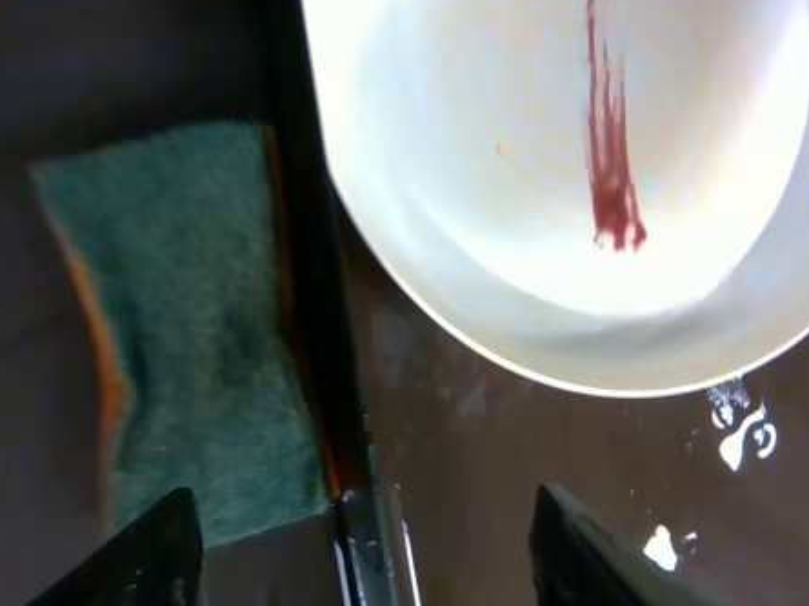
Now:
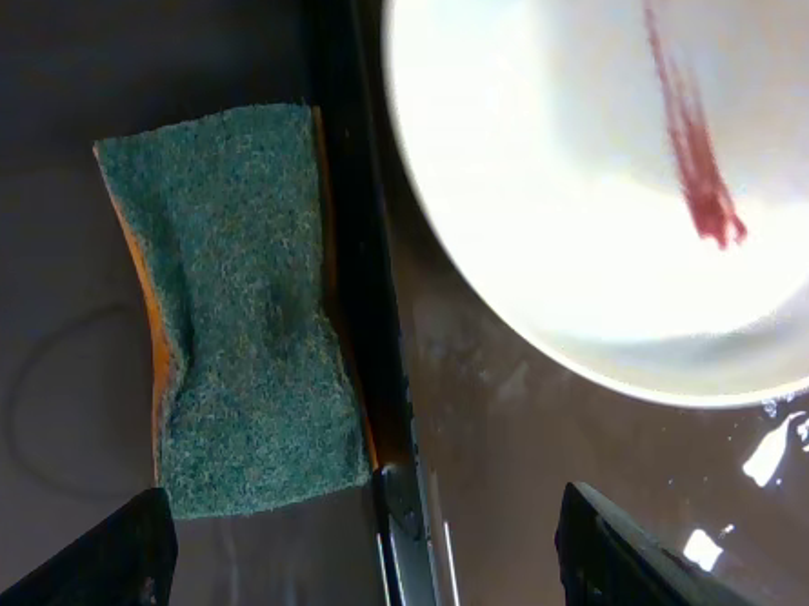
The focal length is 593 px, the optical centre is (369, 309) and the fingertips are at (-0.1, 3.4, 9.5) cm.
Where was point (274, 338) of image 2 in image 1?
[228, 366]
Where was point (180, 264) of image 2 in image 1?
[128, 291]
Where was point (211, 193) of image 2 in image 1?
[160, 217]
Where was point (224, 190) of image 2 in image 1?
[173, 213]
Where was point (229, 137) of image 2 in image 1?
[177, 158]
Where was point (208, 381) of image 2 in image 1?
[159, 411]
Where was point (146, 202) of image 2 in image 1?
[91, 227]
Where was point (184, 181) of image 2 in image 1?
[130, 204]
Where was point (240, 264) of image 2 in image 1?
[192, 290]
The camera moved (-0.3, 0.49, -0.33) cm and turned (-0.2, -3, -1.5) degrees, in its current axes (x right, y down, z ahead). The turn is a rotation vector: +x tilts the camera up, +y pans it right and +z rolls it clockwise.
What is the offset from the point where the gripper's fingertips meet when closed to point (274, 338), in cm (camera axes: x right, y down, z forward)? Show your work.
Same point in image 1: (228, 366)
Lens distortion: small
Corrected for the turn = (228, 366) rotated by (0.2, 3, 1.5) degrees = (259, 360)
Disparity in y = 360 − 338 = 22 px
Pixels from centre = 360 − 309 = 51 px
Depth = (focal length × move down − pixels from centre × move ahead) ÷ disparity = (593 × 0.49 − 51 × (-0.33)) ÷ 22 = (290.57 − (-16.83)) ÷ 22 = 307.4 ÷ 22 = 14.0 cm
Right of the camera = (x − centre x) × depth ÷ focal length = (274 − 369) × 14.0 ÷ 593 = -2.2 cm
Down from the camera = (y − centre y) × depth ÷ focal length = (338 − 309) × 14.0 ÷ 593 = 0.7 cm
From the fingertips = (right, down, depth) − fingertips = (-2.2, 0.7, 14.0) − (-0.1, 3.4, 9.5) = (-2.1, -2.7, 4.5) cm
Is that point where the fingertips would close? no
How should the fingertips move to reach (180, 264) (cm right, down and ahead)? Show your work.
Same point in image 1: (128, 291)
Lens distortion: small
Corrected for the turn = (128, 291) rotated by (0.2, 3, 1.5) degrees = (164, 284)
Disparity in y = 284 − 264 = 20 px
Pixels from centre = 284 − 309 = -25 px
Depth = (focal length × move down − pixels from centre × move ahead) ÷ disparity = (593 × 0.49 − (-25) × (-0.33)) ÷ 20 = (290.57 − 8.25) ÷ 20 = 282.32 ÷ 20 = 14.1 cm
Right of the camera = (x − centre x) × depth ÷ focal length = (180 − 369) × 14.1 ÷ 593 = -4.5 cm
Down from the camera = (y − centre y) × depth ÷ focal length = (264 − 309) × 14.1 ÷ 593 = -1.1 cm
From the fingertips = (right, down, depth) − fingertips = (-4.5, -1.1, 14.1) − (-0.1, 3.4, 9.5) = (-4.4, -4.5, 4.6) cm
Is that point where the fingertips would close? no
